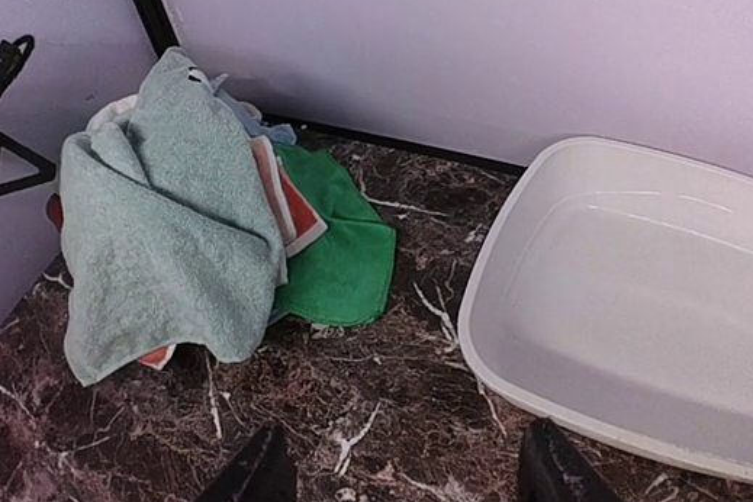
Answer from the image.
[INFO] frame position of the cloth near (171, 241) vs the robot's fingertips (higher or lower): higher
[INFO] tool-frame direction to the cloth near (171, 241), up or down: down
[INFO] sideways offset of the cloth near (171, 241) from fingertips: 173 mm left
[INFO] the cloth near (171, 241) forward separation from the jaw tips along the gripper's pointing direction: 228 mm
